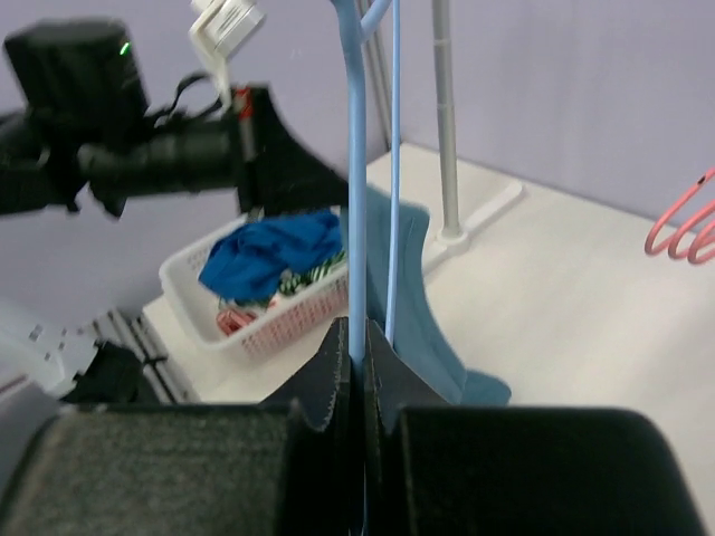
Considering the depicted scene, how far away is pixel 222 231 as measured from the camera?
0.759 m

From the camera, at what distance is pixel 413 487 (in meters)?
0.032

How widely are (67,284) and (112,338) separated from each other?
0.125m

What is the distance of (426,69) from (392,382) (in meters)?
0.919

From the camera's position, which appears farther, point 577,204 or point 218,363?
point 577,204

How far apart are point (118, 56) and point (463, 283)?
1.786 feet

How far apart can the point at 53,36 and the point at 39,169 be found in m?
0.088

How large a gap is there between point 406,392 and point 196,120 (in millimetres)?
297

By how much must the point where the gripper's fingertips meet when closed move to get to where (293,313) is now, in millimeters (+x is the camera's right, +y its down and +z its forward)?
(-94, 37, 465)

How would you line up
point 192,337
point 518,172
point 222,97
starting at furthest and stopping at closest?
1. point 518,172
2. point 192,337
3. point 222,97

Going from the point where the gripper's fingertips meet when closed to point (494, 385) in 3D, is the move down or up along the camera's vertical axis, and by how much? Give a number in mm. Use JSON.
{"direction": "down", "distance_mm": 118}

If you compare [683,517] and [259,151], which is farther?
[259,151]

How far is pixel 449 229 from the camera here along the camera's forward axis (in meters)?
0.727

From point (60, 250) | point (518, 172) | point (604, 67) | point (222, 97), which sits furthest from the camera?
point (518, 172)

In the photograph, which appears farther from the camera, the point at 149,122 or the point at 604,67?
the point at 604,67

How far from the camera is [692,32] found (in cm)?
52.8

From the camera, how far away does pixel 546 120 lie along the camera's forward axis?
2.453ft

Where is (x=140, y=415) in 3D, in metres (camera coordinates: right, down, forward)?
(-0.017, 0.011, 0.034)

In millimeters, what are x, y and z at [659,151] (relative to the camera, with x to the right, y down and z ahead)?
(438, -179, 636)

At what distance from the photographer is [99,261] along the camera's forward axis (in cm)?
79.1

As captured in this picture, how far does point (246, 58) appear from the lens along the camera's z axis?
0.799 meters

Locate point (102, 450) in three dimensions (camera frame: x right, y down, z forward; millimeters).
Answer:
(-19, 13, 32)

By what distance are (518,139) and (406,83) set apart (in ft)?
0.969

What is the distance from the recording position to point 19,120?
0.303 metres

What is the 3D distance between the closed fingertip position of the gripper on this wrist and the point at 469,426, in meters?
0.117

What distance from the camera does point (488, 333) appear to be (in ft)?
2.005

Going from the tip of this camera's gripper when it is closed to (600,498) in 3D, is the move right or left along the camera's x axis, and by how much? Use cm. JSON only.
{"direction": "right", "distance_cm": 1.8}
